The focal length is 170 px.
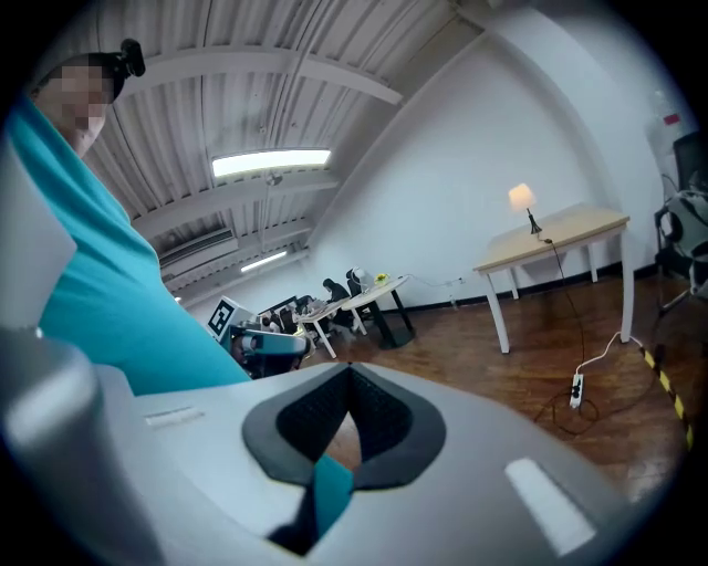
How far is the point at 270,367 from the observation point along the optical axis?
0.851ft

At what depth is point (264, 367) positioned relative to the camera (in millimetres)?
258

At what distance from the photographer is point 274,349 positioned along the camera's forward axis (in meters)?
0.244

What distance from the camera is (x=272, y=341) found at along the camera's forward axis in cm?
24.9

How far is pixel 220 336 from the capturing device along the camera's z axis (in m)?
0.272

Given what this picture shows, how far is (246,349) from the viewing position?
0.259 meters

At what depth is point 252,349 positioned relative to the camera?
0.834 ft

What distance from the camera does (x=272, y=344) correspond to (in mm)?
248

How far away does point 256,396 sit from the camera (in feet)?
0.195
